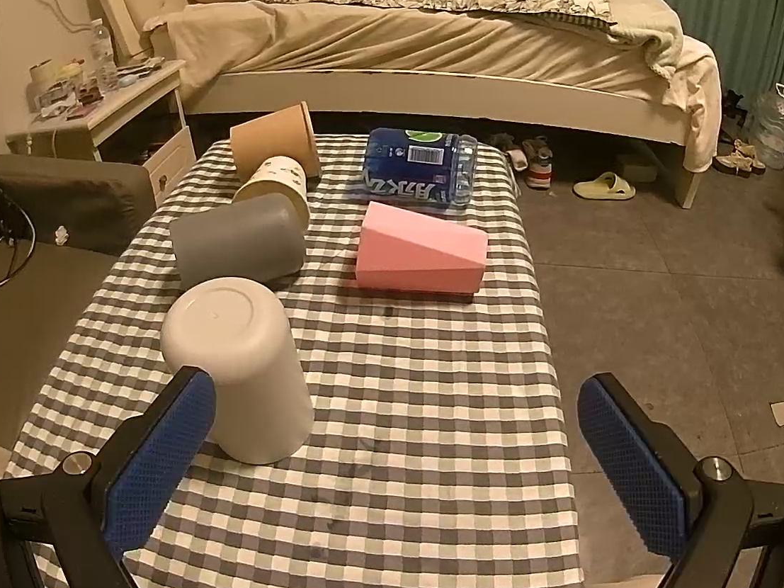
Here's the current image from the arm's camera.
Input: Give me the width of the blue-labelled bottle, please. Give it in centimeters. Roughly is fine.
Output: 7 cm or so.
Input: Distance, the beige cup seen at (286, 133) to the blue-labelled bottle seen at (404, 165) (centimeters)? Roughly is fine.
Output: Somewhere around 13 cm.
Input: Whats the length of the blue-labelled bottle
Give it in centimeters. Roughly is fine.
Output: Roughly 11 cm.
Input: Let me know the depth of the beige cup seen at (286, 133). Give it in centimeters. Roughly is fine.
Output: Roughly 43 cm from the viewpoint.
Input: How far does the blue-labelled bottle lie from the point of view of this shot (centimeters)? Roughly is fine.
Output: Roughly 42 cm.
